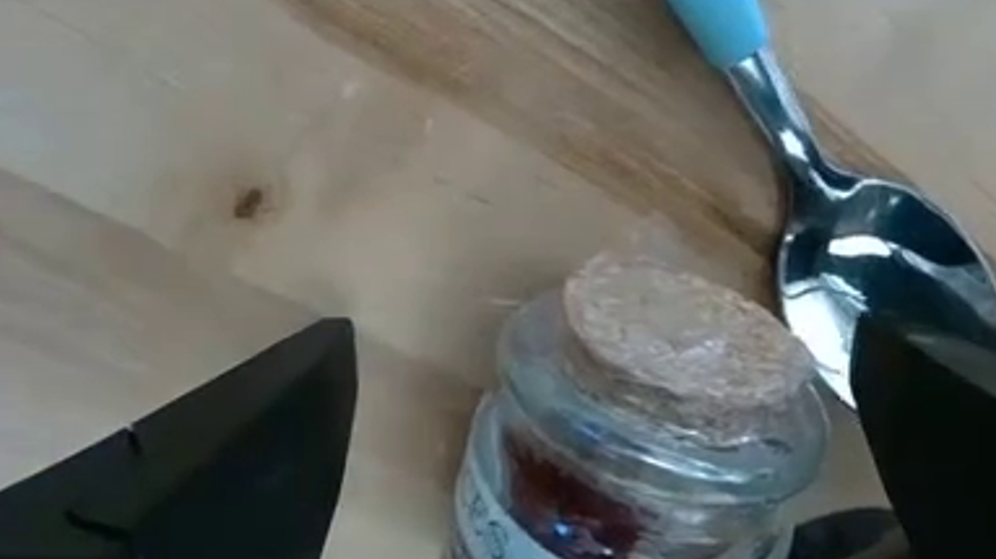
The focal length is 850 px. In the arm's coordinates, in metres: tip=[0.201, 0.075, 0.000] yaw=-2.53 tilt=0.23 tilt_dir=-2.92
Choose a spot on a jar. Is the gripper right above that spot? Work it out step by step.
Jar: pixel (648, 422)
Where the gripper would land: (626, 363)
Offset right in the picture ≈ -0.004 m
Offset up in the picture ≈ 0.006 m (as if seen from straight overhead; perspective puts the point's pixel below the landing spot)
Picture right, in the arm's axes = (cos(yaw), sin(yaw)) = (cos(-2.53), sin(-2.53)) = (-0.819, -0.574)
Picture up, in the arm's axes = (-sin(yaw), cos(yaw)) = (0.574, -0.819)
Move = offset right × picture right + offset up × picture up = -0.004 × (-0.819, -0.574) + 0.006 × (0.574, -0.819) = (0.007, -0.003) m
Goal = tip + move = (0.201, 0.075) + (0.007, -0.003) = (0.208, 0.072) m
Distance to move = √(0.007² + (-0.003)²) = 0.008 m
Lined up (within 0.02 m)? 0.008 < 0.02, so yes
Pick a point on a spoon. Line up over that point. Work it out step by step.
Spoon: pixel (875, 253)
Where the gripper would land: (626, 363)
Offset right in the picture ≈ 0.041 m
Offset up in the picture ≈ 0.005 m
Picture right, in the arm's axes = (cos(yaw), sin(yaw)) = (cos(-2.53), sin(-2.53)) = (-0.819, -0.574)
Picture up, in the arm's axes = (-sin(yaw), cos(yaw)) = (0.574, -0.819)
Move = offset right × picture right + offset up × picture up = 0.041 × (-0.819, -0.574) + 0.005 × (0.574, -0.819) = (-0.031, -0.028) m
Goal = tip + move = (0.201, 0.075) + (-0.031, -0.028) = (0.170, 0.047) m
Distance to move = √((-0.031)² + (-0.028)²) = 0.042 m
Lined up before moving (within 0.02 m)? 0.042 ≥ 0.02, so no
